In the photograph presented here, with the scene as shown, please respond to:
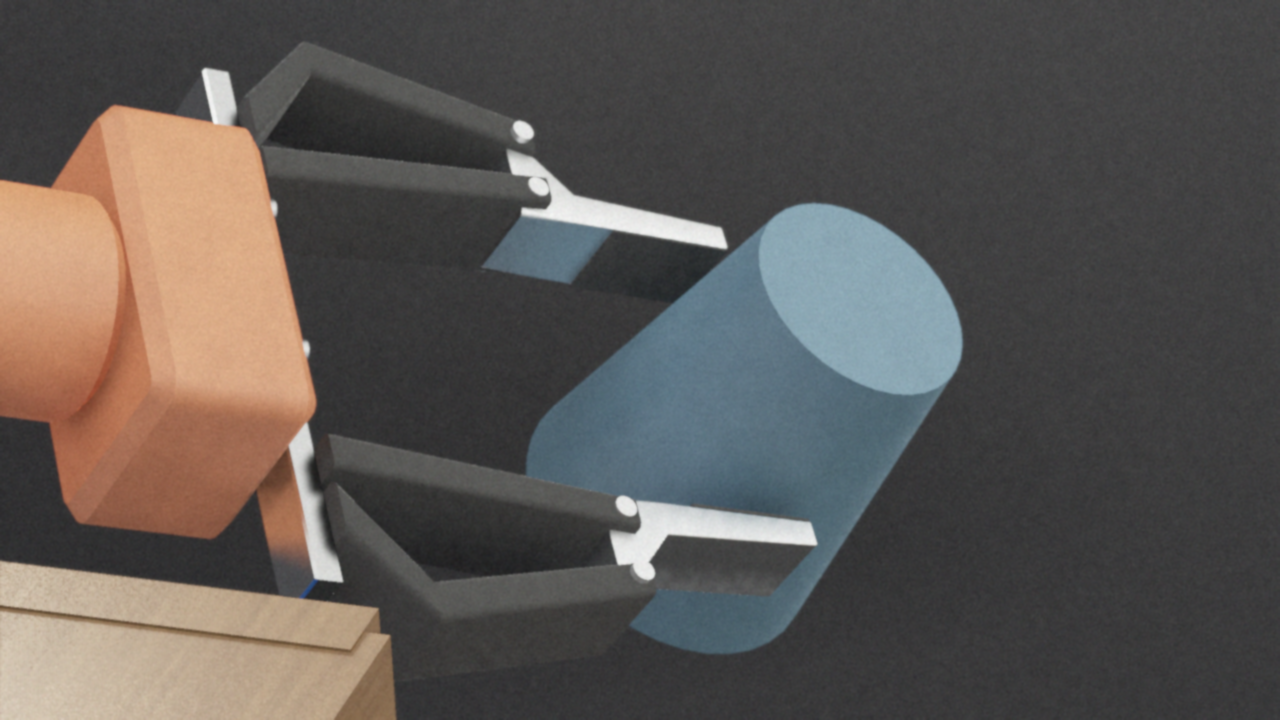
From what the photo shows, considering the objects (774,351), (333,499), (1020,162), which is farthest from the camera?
(1020,162)

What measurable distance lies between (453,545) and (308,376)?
5.1cm

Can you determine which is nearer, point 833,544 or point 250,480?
point 250,480

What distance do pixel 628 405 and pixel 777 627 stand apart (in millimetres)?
63

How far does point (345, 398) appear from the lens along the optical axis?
1.09 m

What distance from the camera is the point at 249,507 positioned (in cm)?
109.0

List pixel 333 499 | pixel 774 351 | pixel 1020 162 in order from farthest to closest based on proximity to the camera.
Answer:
1. pixel 1020 162
2. pixel 774 351
3. pixel 333 499

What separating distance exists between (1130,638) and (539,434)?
36.1cm

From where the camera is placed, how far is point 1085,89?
1127 millimetres

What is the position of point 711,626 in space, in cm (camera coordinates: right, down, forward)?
(1.5, 5.6, 87.9)

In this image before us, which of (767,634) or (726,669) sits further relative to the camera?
(726,669)

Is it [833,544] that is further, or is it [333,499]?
[833,544]

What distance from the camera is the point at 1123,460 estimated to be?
1183 mm

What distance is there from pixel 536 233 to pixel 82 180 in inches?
4.23

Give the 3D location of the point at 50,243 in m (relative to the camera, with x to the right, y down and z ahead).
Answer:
(-0.108, -0.021, 0.772)

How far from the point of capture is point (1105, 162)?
113.9 centimetres

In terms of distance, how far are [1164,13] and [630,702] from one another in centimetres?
23.7

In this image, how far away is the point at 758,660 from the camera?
1.17 meters

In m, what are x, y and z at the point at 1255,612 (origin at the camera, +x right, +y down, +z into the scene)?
(0.179, 0.073, 1.223)

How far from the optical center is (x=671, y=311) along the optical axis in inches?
34.24

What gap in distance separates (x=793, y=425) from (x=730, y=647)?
65mm

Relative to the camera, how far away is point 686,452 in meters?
0.85

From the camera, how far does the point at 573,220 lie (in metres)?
0.87
